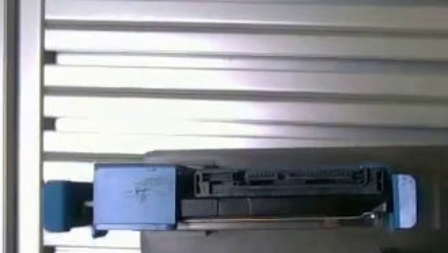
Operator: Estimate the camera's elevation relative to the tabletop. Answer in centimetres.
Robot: 32.6
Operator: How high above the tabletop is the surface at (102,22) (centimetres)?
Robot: 0.0
